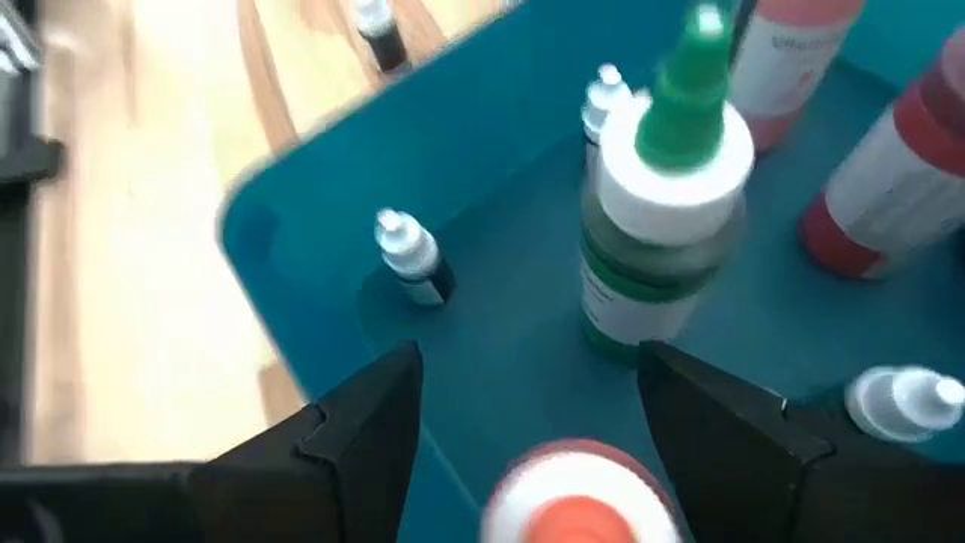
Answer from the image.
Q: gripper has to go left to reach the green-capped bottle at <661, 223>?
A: no
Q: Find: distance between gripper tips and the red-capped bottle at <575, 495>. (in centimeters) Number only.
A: 4.5
